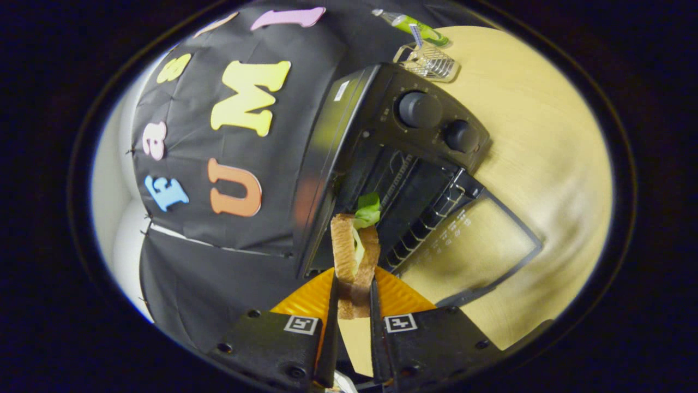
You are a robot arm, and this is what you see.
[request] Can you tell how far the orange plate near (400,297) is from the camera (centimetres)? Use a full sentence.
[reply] Relative to the camera, the orange plate near (400,297) sits at a depth of 9.0 centimetres.
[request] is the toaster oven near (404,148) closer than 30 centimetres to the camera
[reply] Yes.
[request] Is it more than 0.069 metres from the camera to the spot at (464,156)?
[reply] Yes.
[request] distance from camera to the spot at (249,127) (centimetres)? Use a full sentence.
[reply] In camera coordinates, the spot at (249,127) has a depth of 54.1 centimetres.
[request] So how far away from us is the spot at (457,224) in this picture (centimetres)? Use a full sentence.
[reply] From where the picture was taken, the spot at (457,224) is about 22.1 centimetres away.
